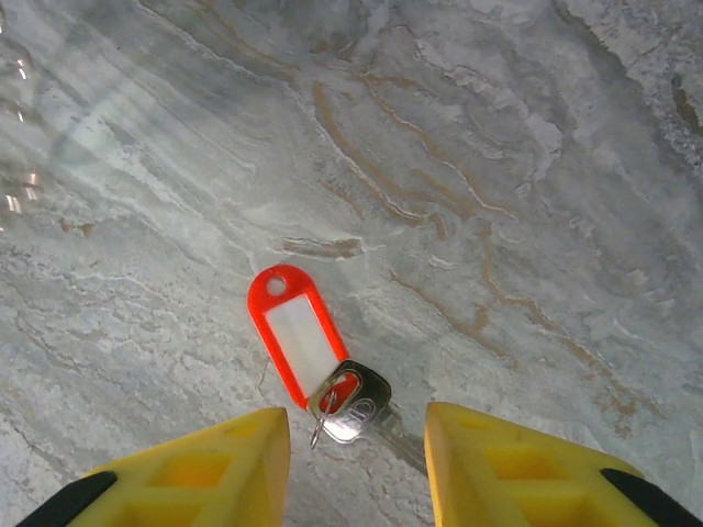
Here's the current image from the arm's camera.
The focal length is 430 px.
the depth at the oblong red plastic tag at x=297, y=334? Answer: 13cm
Determine the distance from the oblong red plastic tag at x=297, y=334 to the silver key at x=357, y=406. Answer: 3cm
Tell me the distance from the viewpoint to the silver key at x=357, y=406. Answer: 13cm
Judging by depth only, is the spot at pixel x=593, y=459 nearer to the viewer than the spot at pixel x=470, y=78? Yes or no? Answer: yes
